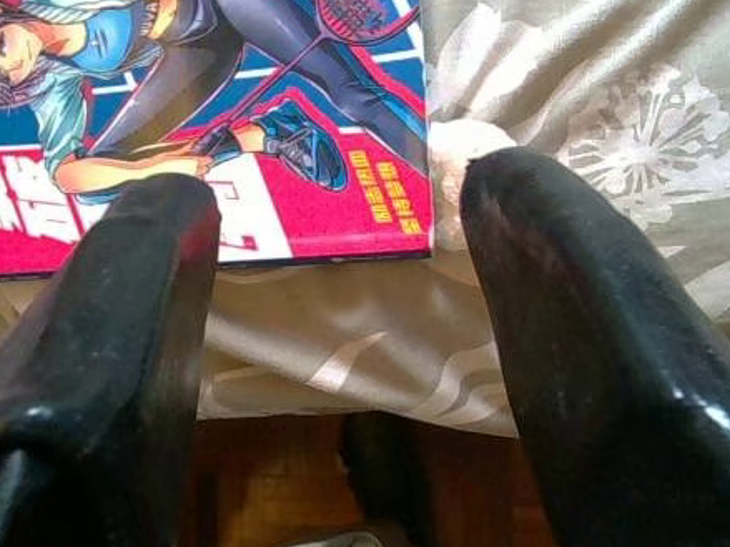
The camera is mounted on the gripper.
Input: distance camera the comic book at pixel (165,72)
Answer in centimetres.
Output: 26.4 cm.
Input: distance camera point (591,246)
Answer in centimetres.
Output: 6.8 cm.
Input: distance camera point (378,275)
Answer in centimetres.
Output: 27.9 cm.
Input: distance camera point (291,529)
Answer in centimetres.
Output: 73.8 cm.
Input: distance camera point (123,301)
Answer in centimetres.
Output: 6.2 cm.
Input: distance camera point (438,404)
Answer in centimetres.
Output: 27.7 cm.
